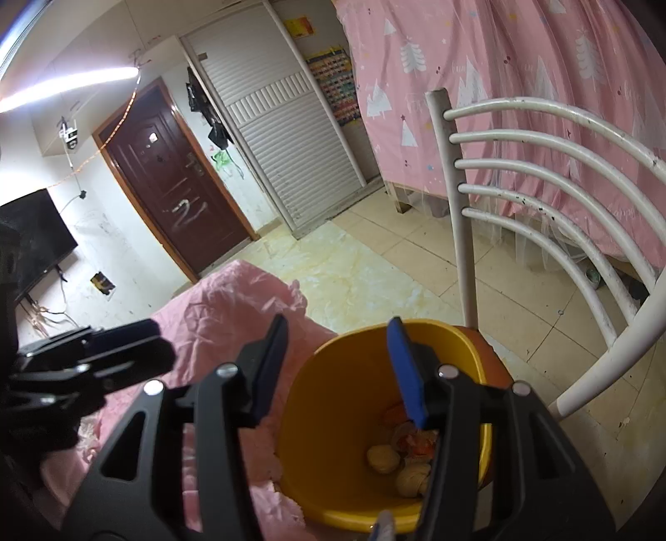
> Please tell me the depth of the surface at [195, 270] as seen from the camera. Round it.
Approximately 248 cm.
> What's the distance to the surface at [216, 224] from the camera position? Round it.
Estimated at 239 cm.
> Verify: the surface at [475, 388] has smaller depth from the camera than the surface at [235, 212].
Yes
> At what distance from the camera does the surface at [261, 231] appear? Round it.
It's about 259 cm away.
